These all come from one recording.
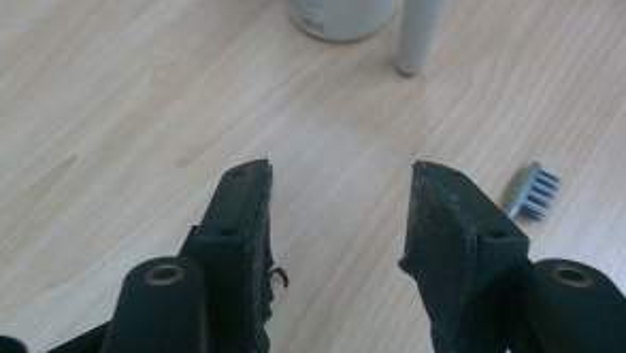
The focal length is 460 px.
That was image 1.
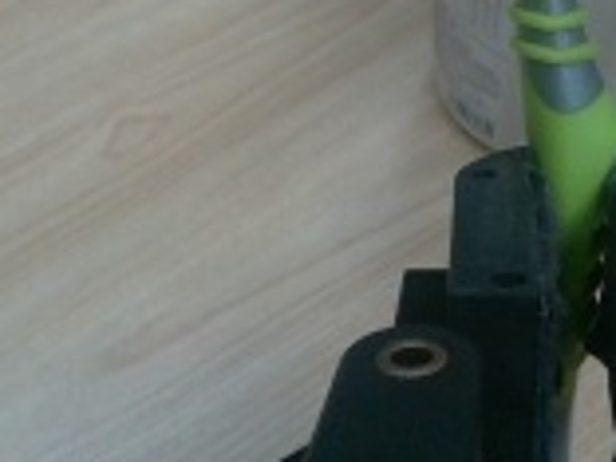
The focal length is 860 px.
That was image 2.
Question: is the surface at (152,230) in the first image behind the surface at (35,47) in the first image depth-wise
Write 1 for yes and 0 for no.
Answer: 0

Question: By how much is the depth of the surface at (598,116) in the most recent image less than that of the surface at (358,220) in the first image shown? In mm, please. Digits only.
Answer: 141

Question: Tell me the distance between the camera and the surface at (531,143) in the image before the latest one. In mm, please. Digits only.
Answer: 255

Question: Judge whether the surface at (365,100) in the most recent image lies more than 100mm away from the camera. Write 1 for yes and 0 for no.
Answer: 1

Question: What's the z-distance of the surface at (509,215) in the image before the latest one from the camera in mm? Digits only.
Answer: 227

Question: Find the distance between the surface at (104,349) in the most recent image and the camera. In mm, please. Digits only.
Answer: 231

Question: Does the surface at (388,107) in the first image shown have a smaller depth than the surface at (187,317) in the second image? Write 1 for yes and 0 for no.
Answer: 0

